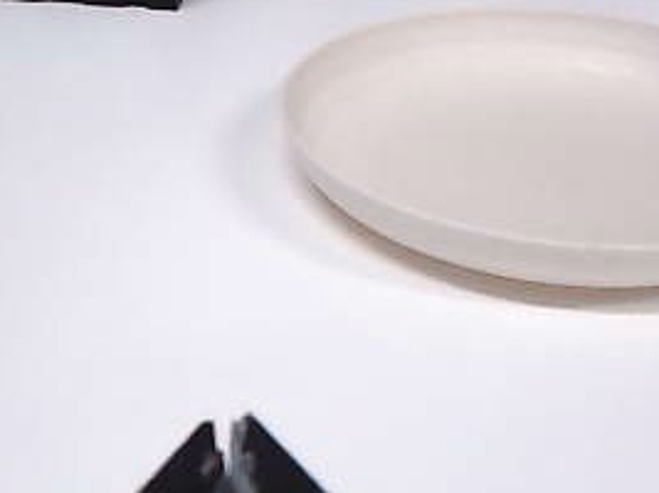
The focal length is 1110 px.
[request] Report the depth value at point (329,341).
A) 64.9 cm
B) 33.5 cm
C) 8.9 cm
D) 17.3 cm
[reply] B
[request] What is the distance between the white plate at (573,141) and point (504,437), measured point to point?
A) 17.2 cm
B) 142.1 cm
C) 34.7 cm
D) 70.3 cm
[reply] A
[request] Give the depth of the white plate at (573,141) relative to the camera.
A) 43.9 cm
B) 23.6 cm
[reply] A
[request] Camera-to-point (40,452) range?
A) 28.8 cm
B) 44.8 cm
C) 69.5 cm
[reply] A
